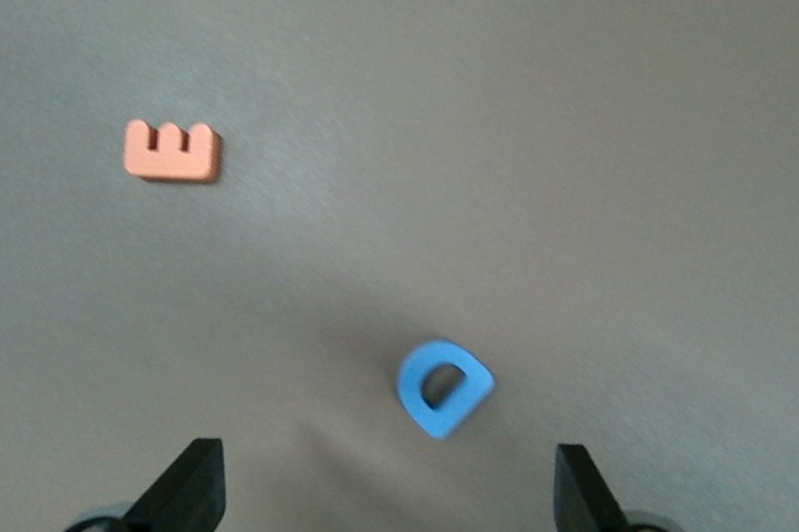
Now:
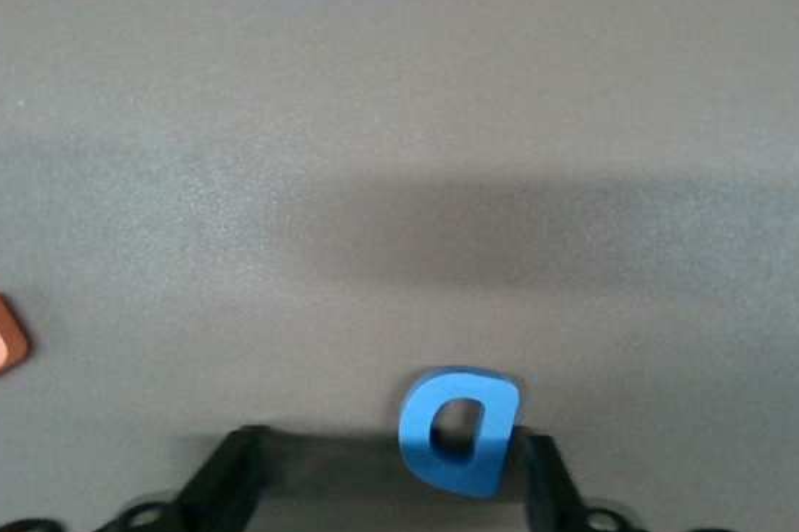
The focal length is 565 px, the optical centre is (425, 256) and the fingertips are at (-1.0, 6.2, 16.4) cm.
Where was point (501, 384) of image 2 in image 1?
[485, 371]
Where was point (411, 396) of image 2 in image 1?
[417, 351]
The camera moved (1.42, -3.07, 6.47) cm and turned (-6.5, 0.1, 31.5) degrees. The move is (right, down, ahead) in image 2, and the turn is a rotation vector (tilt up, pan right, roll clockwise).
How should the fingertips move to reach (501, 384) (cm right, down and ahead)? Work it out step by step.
Match in image 1: (485, 371)
Lens distortion: small
Without the rotation = (485, 371) rotated by (6.5, -0.1, -31.5) degrees = (517, 261)
Disparity in y = 261 - 384 = -123 px
Pixels from centre = 261 - 256 = 5 px
Depth = (focal length * move down - pixels from centre * move ahead) / disparity = (565 * (-3.07) - 5 * 6.47) / (-123) = (-1734.55 - 32.35) / (-123) = -1766.9 / (-123) = 14.4 cm
Right of the camera = (x - centre x) * depth / focal length = (501 - 425) * 14.4 / 565 = 1.9 cm
Down from the camera = (y - centre y) * depth / focal length = (384 - 256) * 14.4 / 565 = 3.3 cm
From the fingertips = (right, down, depth) - fingertips = (1.9, 3.3, 14.4) - (-1.0, 6.2, 16.4) = (2.9, -2.9, -2.0) cm
Between the fingers? no
